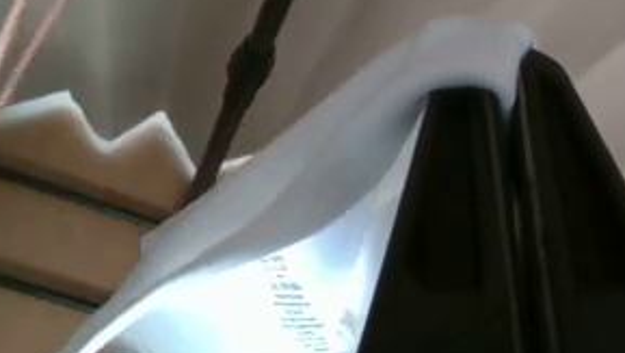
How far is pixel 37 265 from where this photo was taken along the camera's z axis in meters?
1.293

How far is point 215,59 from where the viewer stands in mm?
1065

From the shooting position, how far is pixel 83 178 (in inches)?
53.67

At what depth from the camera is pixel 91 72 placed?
45.83 inches

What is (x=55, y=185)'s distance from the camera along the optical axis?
1.333m

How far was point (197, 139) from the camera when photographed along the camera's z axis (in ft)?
4.365

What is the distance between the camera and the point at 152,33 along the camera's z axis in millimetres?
1073

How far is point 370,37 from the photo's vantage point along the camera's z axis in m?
0.935

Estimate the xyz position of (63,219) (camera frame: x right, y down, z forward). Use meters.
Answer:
(-0.418, 0.070, 1.329)

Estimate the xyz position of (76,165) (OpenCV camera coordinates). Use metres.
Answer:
(-0.412, -0.024, 1.367)

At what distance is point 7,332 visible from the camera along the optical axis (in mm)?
1252
